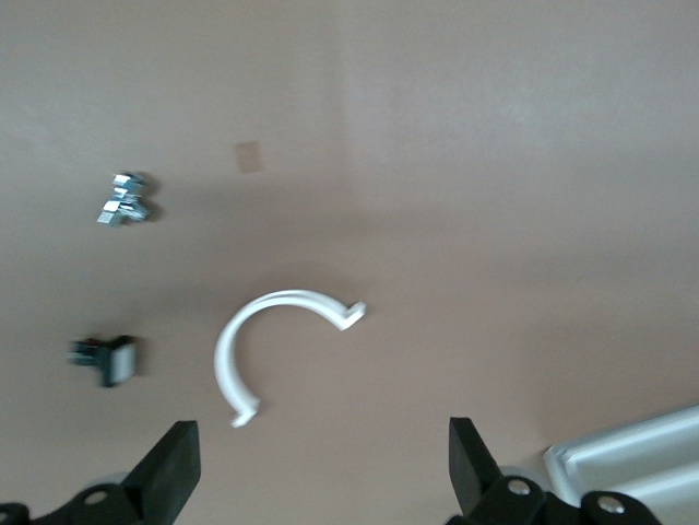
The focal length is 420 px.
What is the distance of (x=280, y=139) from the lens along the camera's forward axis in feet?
1.365

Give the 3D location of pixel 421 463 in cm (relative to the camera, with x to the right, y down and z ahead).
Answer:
(8.4, 24.1, 51.9)

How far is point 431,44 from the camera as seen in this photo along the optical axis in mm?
392

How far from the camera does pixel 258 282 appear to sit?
0.457 m

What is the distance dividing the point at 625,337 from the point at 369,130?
0.365 m

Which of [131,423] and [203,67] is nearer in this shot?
[203,67]

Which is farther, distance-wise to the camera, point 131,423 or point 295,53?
point 131,423

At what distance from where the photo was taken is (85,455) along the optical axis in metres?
0.517

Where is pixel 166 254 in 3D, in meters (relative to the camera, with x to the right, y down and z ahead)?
(-0.198, -0.014, 0.449)

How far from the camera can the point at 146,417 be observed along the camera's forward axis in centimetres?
50.2

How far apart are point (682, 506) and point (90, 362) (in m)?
0.637

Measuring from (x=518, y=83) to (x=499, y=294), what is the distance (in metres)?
0.213

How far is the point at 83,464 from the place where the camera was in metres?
0.520

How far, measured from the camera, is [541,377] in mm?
487

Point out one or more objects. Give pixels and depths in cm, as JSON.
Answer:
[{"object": "white C-shaped clip", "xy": [227, 354], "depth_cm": 46.4}]

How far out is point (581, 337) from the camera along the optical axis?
0.473 meters

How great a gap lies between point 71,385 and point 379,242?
0.396m

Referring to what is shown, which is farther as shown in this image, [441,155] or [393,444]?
[393,444]
